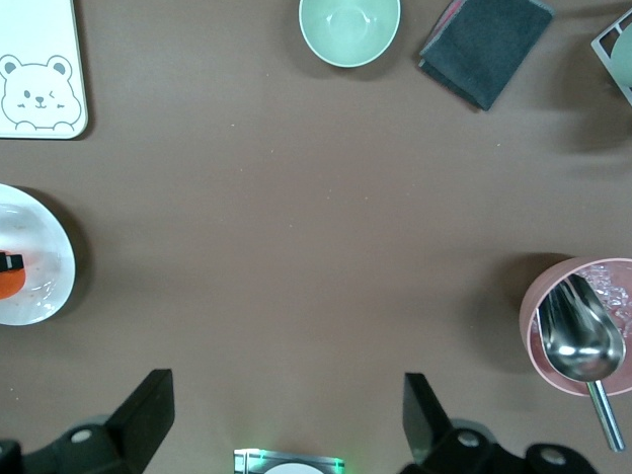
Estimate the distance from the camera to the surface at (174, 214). around 0.588 m
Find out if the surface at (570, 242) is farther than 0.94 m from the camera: no
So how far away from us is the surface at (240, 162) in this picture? around 0.564 m
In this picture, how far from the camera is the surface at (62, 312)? around 0.639 m
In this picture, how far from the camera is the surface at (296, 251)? around 0.593 m
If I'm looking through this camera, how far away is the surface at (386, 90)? around 0.530 m
